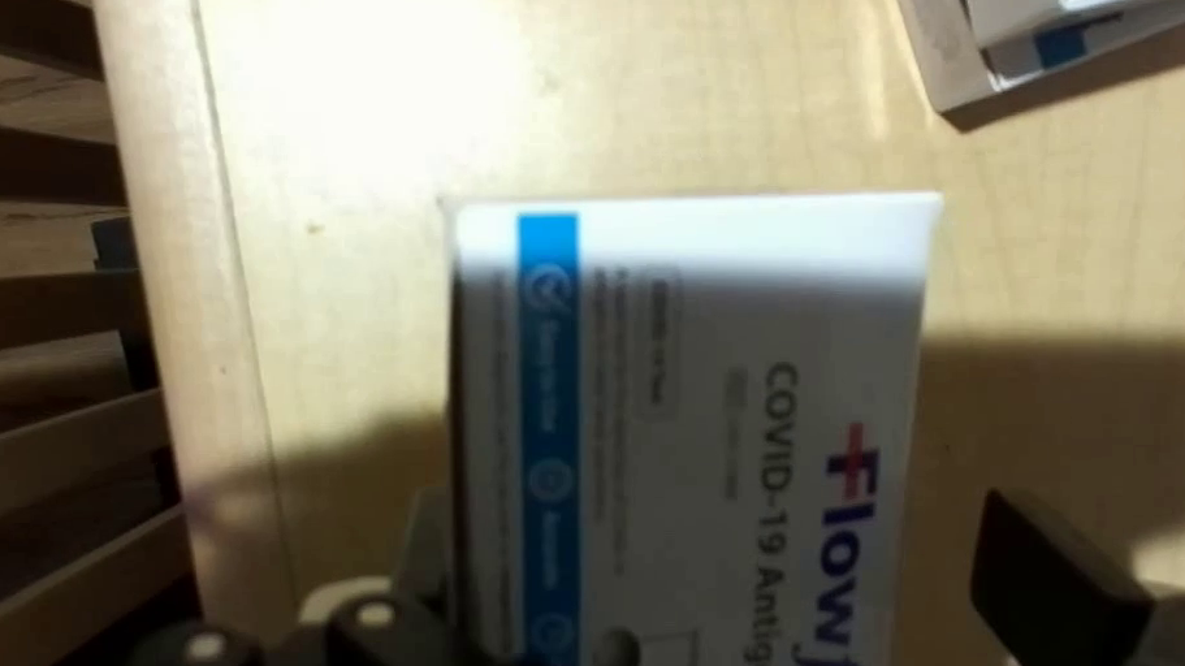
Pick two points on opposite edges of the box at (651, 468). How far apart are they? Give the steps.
Actual size ≈ 5.5 cm
Edge pixels: (457, 472), (905, 463)
Size in pixels = √((905 − 457)² + (472 − 463)²) = 448 px
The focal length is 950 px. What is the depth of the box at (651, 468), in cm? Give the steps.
Distance = focal length × actual size / size in pixels = 950 × 5.5 / 448 = 11.7 cm
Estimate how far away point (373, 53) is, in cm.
19.2
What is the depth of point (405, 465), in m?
0.21
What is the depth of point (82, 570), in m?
0.30
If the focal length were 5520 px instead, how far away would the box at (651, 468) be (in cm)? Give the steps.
Distance = focal length × actual size / size in pixels = 5520 × 5.5 / 448 = 67.8 cm
